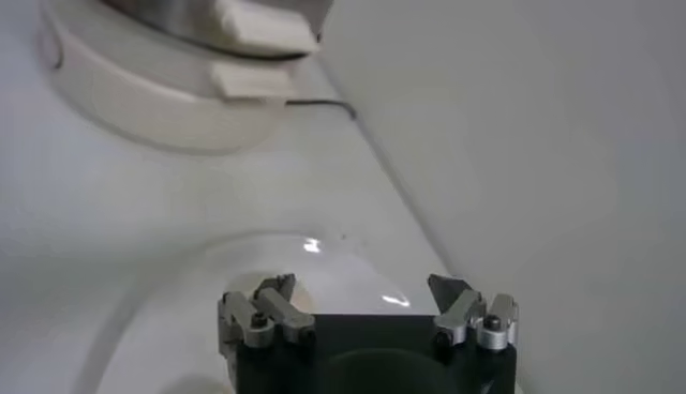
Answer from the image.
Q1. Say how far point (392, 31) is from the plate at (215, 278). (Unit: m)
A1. 0.504 m

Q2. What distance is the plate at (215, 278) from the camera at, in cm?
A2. 31.8 cm

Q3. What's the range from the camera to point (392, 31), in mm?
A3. 609 mm

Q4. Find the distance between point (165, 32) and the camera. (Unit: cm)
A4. 30.4 cm

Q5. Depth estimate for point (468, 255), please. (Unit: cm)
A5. 51.3 cm

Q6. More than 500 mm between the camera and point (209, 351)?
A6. no

